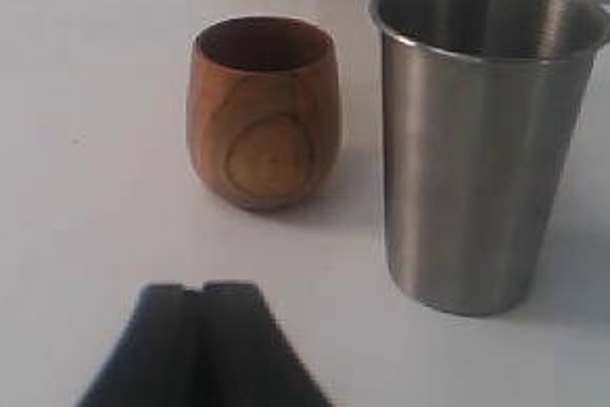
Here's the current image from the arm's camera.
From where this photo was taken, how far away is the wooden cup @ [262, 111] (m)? It's roughly 0.459 m from the lens.
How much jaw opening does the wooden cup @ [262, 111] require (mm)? roughly 70 mm
